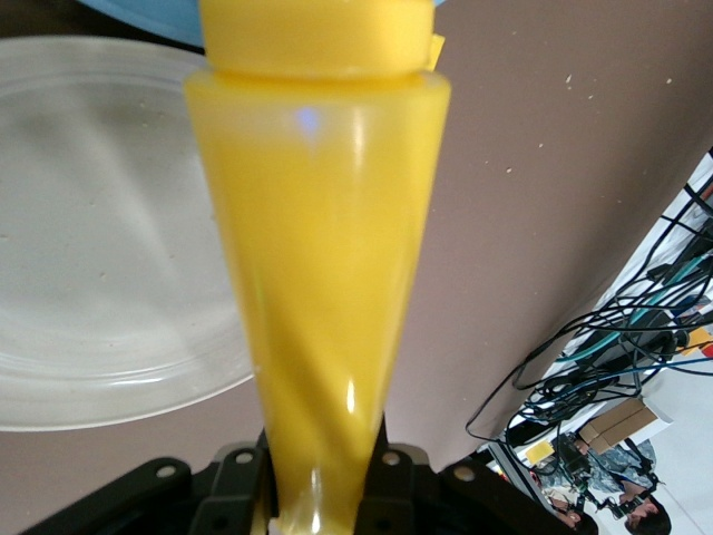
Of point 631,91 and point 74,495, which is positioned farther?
point 74,495

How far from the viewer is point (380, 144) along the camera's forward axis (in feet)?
0.27

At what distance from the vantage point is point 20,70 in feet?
0.35

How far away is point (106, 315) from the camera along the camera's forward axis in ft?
0.66

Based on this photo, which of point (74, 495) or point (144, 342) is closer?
point (144, 342)

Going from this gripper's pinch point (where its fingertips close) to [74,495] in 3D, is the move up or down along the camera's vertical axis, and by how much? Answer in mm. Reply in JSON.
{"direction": "down", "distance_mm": 109}

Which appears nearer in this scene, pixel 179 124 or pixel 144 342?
pixel 179 124

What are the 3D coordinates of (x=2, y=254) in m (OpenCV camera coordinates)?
(-0.131, -0.005, 0.157)

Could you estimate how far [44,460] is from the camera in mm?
271

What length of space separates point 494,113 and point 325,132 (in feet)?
0.59

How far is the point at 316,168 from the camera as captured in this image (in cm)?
7.9

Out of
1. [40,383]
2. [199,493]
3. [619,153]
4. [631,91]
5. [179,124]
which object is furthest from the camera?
[619,153]

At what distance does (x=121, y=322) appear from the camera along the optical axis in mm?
208

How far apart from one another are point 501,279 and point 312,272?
1.056 feet

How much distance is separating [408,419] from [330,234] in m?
0.52

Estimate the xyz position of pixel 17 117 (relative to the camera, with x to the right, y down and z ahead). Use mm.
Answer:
(-99, -44, 123)

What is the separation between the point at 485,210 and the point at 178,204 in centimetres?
19.7

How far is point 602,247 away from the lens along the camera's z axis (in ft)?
1.43

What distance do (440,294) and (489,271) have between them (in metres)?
0.05

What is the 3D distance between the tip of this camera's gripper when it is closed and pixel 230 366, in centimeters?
10.9

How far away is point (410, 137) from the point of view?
8.6cm

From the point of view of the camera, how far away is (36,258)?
164 millimetres

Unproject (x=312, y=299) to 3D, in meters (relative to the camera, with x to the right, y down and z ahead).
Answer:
(-0.010, 0.006, 0.092)

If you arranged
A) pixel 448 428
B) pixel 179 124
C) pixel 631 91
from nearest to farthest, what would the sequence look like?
pixel 179 124 < pixel 631 91 < pixel 448 428

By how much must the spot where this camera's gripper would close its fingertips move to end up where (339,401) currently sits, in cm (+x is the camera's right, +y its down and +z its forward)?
(0.6, -2.8, -6.0)

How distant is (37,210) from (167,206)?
4.3 cm

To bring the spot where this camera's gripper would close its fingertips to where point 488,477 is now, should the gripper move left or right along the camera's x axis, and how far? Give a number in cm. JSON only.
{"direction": "right", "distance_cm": 4.3}
